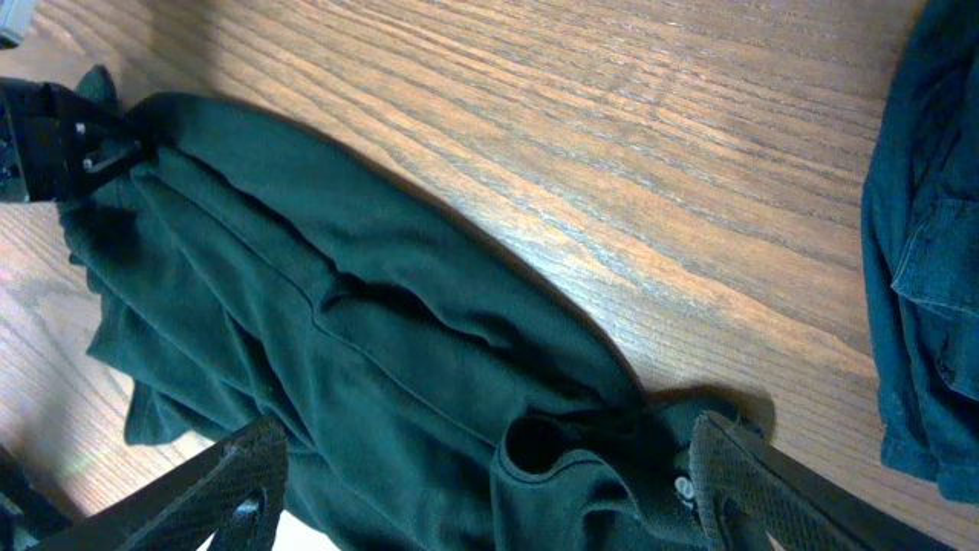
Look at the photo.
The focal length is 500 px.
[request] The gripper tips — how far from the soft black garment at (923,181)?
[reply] Around 0.22 metres, I'd say.
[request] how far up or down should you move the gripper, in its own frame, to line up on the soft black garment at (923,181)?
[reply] It's 0.02 metres up in the gripper's frame.
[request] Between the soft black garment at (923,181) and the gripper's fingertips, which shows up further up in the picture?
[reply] In the picture, the soft black garment at (923,181) appears further up.
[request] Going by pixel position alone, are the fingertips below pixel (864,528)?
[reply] No.
